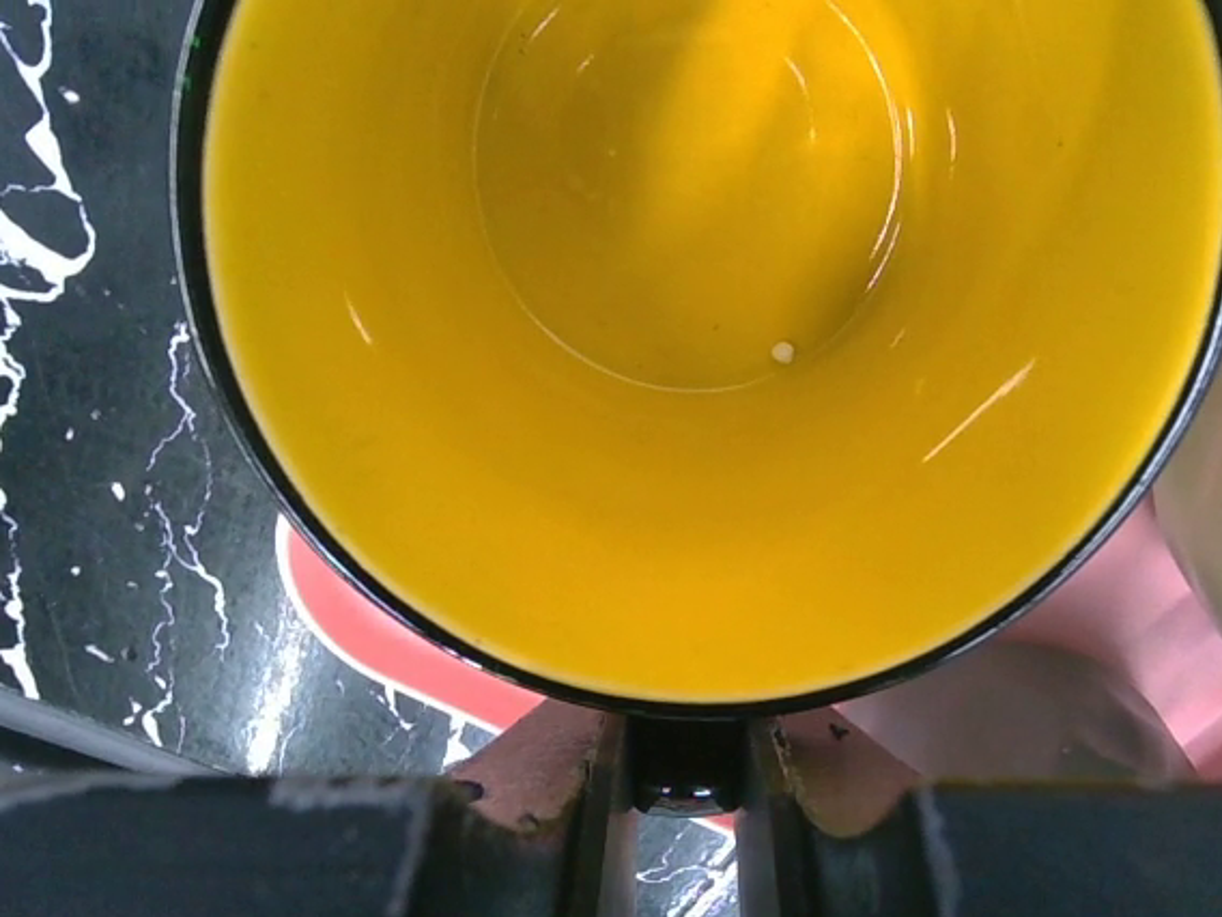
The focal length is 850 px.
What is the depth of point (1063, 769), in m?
0.155
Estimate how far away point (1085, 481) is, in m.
0.081
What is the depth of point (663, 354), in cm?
13.4
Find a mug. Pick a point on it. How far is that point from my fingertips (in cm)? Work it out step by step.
Where the fingertips would meet: pixel (686, 635), depth ~ 14.9 cm
Mug: pixel (689, 323), depth ~ 13.4 cm
Ahead = object depth - fingertip depth = 13.4 - 14.9 = -1.5 cm
Right of the fingertips ~ 0.1 cm
Down from the fingertips ~ -5.1 cm
Straight-line distance = sqrt(ahead**2 + right**2 + down**2) = sqrt((-1.5)**2 + 0.1**2 + (-5.1)**2) = 5.3 cm
